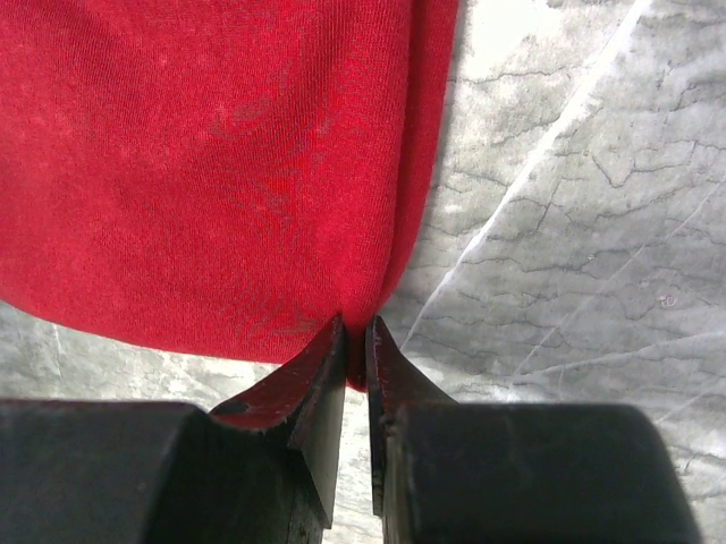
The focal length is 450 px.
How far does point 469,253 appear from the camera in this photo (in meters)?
0.13

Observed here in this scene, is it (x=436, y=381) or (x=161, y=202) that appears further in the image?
(x=161, y=202)

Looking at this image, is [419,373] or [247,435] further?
[419,373]

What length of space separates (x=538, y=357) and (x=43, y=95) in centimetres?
17.9

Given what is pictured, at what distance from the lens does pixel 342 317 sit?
0.468ft

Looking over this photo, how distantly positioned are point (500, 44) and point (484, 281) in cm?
6.2

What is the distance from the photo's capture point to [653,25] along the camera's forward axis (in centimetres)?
9.0

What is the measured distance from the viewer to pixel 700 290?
110 mm

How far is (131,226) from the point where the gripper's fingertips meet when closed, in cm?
9.1

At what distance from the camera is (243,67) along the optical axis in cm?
12.0

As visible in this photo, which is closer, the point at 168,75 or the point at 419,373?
the point at 419,373

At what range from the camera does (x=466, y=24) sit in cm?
10.2

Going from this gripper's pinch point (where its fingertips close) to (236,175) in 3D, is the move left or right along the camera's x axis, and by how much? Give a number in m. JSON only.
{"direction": "left", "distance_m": 0.037}

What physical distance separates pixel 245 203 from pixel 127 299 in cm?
7.4

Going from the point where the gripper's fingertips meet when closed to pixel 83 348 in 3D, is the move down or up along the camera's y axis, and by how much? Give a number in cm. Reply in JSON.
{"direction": "down", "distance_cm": 2.2}

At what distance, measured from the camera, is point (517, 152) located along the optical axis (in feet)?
0.36

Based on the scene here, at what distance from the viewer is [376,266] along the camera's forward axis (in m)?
0.13

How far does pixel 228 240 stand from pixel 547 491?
138 millimetres

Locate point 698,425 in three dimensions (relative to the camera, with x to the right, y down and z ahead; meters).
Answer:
(0.093, 0.045, 0.126)

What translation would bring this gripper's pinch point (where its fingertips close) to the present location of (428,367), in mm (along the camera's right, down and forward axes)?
(24, 15, 3)

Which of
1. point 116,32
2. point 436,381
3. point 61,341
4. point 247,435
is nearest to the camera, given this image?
point 247,435

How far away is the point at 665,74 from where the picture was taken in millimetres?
93

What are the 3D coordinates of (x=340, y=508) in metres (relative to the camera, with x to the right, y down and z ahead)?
(-0.015, 0.113, 0.209)

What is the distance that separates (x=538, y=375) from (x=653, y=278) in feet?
0.15

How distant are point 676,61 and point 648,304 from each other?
59mm

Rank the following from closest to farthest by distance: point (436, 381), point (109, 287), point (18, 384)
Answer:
point (436, 381)
point (109, 287)
point (18, 384)

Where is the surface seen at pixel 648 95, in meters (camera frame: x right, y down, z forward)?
(0.060, -0.038, 0.096)
